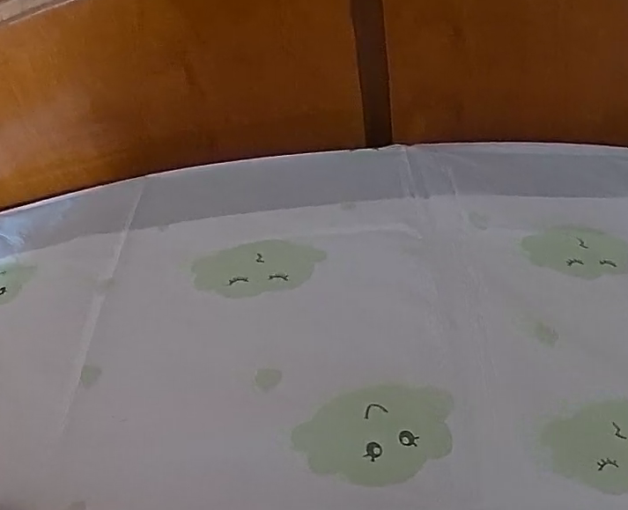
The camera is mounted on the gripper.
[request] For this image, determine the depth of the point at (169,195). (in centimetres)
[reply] 35.7
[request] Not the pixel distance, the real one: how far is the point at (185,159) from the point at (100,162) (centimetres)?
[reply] 6.7
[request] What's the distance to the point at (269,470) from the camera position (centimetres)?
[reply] 20.4
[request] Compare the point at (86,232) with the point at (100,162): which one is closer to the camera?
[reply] point at (86,232)
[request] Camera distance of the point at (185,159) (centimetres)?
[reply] 40.2
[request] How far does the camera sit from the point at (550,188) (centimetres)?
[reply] 33.0
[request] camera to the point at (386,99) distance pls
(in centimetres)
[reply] 37.3
